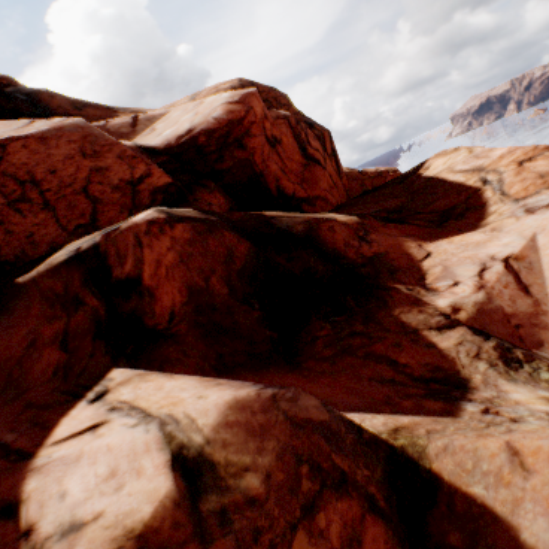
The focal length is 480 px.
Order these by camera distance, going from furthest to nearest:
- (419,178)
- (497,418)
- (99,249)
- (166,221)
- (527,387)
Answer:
(419,178) > (166,221) > (99,249) > (527,387) > (497,418)

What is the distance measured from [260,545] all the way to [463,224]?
11335mm

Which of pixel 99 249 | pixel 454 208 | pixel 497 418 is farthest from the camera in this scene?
pixel 454 208

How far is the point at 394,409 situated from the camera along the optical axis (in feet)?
23.5

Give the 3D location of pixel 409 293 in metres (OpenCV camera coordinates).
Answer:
(3.16, 0.42, 10.73)

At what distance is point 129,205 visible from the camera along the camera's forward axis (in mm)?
13396

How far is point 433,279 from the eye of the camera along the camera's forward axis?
439 inches

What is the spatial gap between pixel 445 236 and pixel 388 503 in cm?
927

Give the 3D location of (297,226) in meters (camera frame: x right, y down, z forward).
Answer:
(0.67, -1.29, 12.44)

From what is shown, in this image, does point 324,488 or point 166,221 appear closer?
point 324,488

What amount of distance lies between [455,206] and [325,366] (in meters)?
8.55

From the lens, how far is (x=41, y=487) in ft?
17.3

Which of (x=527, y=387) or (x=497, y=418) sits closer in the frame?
(x=497, y=418)

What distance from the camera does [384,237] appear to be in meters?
13.4

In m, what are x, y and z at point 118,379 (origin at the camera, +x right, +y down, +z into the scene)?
(-2.22, 1.52, 7.52)

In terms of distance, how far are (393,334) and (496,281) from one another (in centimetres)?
301

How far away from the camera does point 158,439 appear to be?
554 centimetres

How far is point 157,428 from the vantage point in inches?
224

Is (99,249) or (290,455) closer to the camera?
(290,455)

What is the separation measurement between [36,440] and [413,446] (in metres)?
4.60

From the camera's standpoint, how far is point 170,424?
18.7 ft

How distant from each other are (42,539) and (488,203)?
13.5m

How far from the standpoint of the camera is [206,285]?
401 inches
